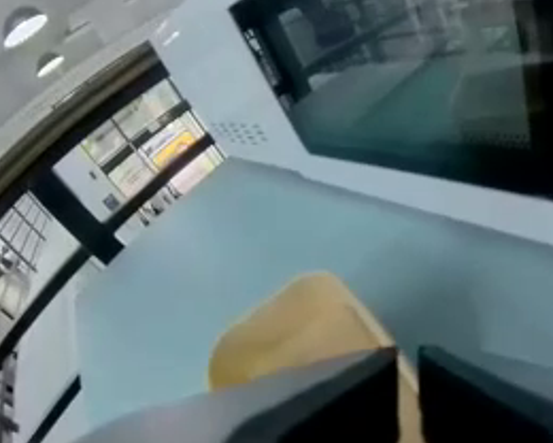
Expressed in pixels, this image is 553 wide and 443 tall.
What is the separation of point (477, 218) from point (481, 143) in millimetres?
76

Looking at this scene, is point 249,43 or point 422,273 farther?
point 249,43

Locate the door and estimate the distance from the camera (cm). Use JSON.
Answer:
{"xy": [441, 56], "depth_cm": 14.9}

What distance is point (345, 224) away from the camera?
327 mm

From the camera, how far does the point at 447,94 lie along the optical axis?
0.16 meters

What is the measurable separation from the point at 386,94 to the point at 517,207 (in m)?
0.12

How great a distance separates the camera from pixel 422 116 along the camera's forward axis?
7.57 inches

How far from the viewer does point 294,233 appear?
1.211 feet

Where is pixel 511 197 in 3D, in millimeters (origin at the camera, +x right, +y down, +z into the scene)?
(153, -15, 174)

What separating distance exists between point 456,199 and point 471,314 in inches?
3.59

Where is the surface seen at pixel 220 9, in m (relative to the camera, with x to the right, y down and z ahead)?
(-0.066, -0.200, 0.288)

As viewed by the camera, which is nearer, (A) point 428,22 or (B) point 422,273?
(A) point 428,22

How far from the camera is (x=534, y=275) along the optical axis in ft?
0.56

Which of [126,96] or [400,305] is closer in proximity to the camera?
[400,305]

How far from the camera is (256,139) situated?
45.7 cm

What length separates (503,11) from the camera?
0.339 ft

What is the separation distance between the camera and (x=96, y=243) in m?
0.67

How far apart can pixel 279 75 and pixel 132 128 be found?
846.2 centimetres
